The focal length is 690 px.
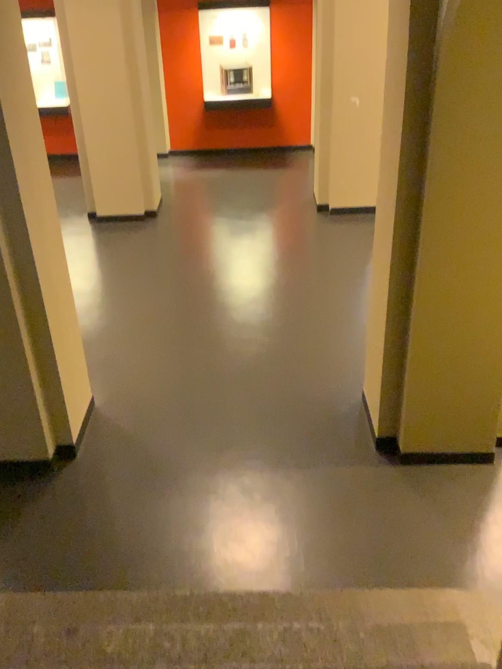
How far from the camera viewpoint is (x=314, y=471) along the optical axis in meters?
4.22

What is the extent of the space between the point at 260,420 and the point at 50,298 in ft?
5.34

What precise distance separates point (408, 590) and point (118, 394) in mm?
2484

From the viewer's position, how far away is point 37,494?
4.12 meters

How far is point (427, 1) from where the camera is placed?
3.03 meters

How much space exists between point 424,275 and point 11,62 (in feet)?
7.51

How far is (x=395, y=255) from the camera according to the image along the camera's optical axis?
12.1ft

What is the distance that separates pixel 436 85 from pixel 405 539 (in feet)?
7.56

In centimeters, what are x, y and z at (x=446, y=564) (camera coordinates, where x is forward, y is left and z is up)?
(357, -101, -119)

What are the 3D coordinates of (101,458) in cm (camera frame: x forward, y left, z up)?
(438, 95, -80)

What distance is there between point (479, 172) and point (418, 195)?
0.35 metres

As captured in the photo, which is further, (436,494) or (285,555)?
(436,494)

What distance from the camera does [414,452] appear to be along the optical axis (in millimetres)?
4144

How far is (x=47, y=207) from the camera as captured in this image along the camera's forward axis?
12.8ft

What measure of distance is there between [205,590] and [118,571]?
49cm

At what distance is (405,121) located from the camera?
132 inches

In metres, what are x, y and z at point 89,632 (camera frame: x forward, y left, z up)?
(3.01, 0.71, -1.31)

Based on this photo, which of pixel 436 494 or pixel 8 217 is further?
pixel 436 494

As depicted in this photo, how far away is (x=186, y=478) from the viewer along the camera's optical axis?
420 cm

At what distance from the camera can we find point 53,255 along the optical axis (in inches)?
158
